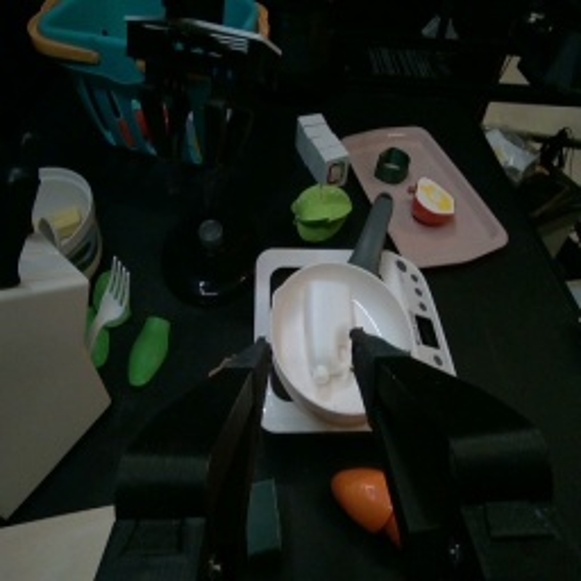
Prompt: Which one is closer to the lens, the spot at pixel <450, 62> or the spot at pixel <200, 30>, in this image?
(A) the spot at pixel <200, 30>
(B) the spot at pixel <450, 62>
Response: (A) the spot at pixel <200, 30>

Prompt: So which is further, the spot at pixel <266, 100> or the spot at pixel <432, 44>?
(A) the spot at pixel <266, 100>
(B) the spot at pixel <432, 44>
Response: (B) the spot at pixel <432, 44>

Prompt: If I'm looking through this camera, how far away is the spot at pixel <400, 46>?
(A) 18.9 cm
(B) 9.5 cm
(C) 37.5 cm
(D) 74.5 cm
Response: (D) 74.5 cm

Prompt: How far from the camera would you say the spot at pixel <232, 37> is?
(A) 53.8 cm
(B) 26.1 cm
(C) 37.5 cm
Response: (B) 26.1 cm

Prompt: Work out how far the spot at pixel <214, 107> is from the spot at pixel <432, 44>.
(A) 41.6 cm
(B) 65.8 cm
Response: (B) 65.8 cm

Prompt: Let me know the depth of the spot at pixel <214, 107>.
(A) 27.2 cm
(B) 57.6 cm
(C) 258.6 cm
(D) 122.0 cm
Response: (A) 27.2 cm

